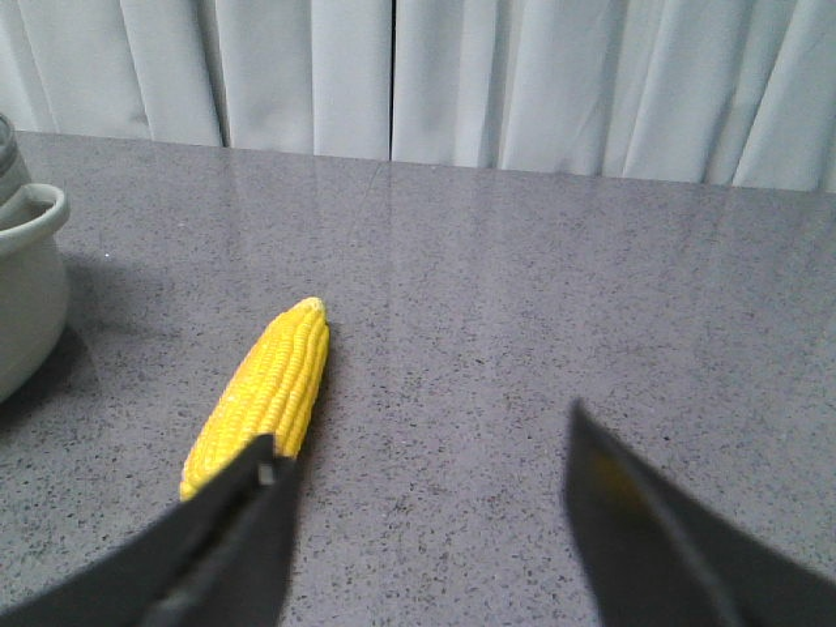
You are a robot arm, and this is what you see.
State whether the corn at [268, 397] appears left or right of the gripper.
Left.
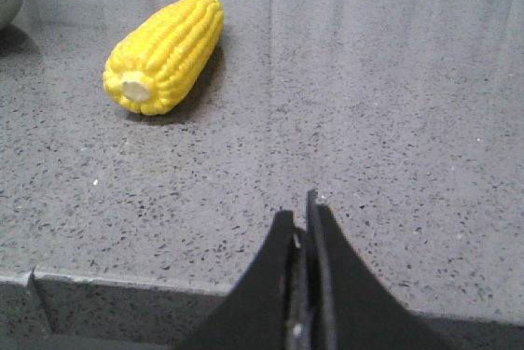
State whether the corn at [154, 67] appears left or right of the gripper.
Left.
